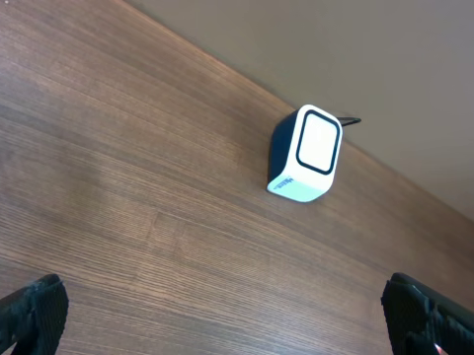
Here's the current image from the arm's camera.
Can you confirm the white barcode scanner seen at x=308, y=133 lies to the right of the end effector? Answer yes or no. Yes
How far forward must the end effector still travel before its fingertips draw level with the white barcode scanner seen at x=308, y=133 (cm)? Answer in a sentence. Depth-wise, along the approach, the white barcode scanner seen at x=308, y=133 lies in front of the fingers by 36.7cm.
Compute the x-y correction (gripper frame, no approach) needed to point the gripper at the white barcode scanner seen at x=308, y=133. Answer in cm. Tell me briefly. It's 11.6cm right and 7.1cm down in the gripper's frame.
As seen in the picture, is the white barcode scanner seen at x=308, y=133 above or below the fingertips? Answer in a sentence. In the picture, the white barcode scanner seen at x=308, y=133 is above the fingertips.
